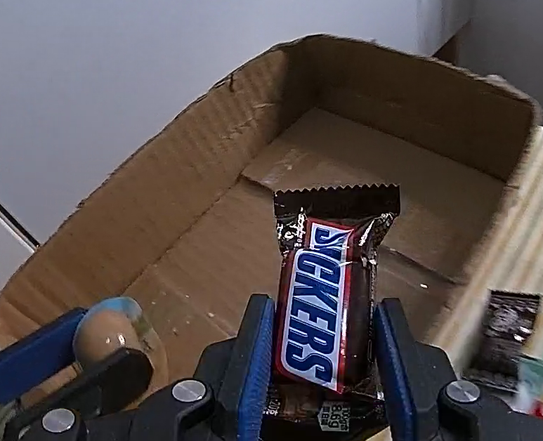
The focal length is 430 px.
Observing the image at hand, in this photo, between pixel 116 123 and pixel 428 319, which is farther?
pixel 116 123

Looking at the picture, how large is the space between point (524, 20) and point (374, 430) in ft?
1.949

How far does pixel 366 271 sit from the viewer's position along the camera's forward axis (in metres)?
0.120

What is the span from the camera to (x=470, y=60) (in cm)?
60.6

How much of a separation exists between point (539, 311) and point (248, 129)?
0.657 feet

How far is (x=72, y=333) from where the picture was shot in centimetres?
14.6

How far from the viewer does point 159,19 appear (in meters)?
0.252

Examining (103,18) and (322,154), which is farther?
(322,154)

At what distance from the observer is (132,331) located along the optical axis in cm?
14.3

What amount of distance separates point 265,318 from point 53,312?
163mm

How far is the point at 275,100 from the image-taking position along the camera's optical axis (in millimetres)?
280

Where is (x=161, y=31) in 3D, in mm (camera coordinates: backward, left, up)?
(-259, 75, 122)

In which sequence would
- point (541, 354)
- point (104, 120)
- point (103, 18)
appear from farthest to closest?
1. point (104, 120)
2. point (103, 18)
3. point (541, 354)

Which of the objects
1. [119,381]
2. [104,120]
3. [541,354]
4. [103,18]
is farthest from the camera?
[104,120]

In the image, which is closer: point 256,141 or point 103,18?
point 103,18

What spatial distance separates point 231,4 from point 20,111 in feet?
0.540

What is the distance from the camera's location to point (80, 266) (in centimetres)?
22.1

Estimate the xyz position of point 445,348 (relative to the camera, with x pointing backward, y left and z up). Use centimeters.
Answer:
(-18.5, -8.0, -6.1)

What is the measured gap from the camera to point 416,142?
25.7cm

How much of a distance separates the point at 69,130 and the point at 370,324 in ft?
0.719

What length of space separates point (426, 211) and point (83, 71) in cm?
21.7

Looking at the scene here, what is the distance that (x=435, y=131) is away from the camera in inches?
9.59

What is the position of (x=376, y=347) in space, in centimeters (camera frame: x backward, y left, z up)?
(-10.7, -2.7, -3.3)
